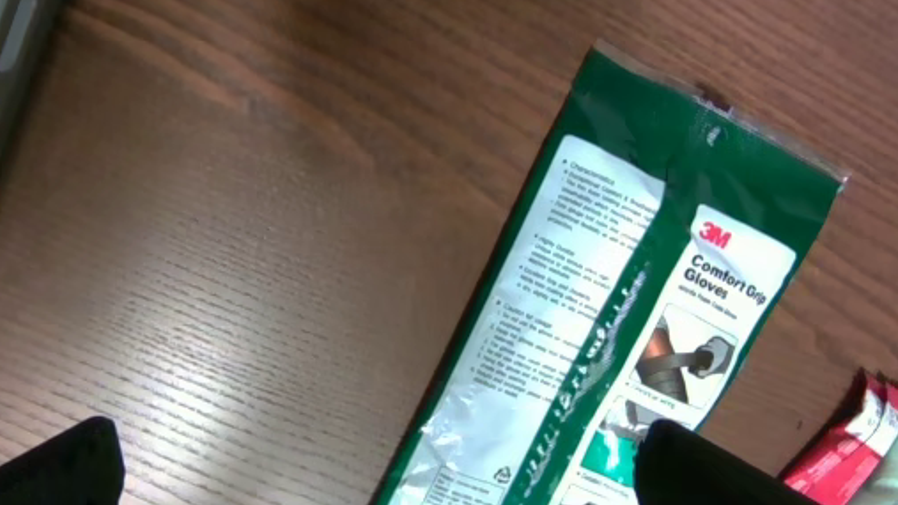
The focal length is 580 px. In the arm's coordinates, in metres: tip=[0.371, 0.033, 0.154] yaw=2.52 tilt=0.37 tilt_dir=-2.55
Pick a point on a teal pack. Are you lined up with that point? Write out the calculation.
Teal pack: pixel (672, 209)
Going straight down, the gripper lands at: (322, 284)
Gap right in the picture ≈ 0.155 m
Gap up in the picture ≈ 0.035 m
Picture right, in the arm's axes = (cos(yaw), sin(yaw)) = (cos(2.52), sin(2.52)) = (-0.813, 0.582)
Picture up, in the arm's axes = (-sin(yaw), cos(yaw)) = (-0.582, -0.813)
Move = gap right * picture right + gap up * picture up = 0.155 * (-0.813, 0.582) + 0.035 * (-0.582, -0.813) = (-0.146, 0.062) m
New position = tip + move = (0.371, 0.033) + (-0.146, 0.062) = (0.225, 0.095) m
Distance to move = sqrt((-0.146)^2 + 0.062^2) = 0.159 m
Lined up (within 0.02 m)? 0.159 >= 0.02, so no
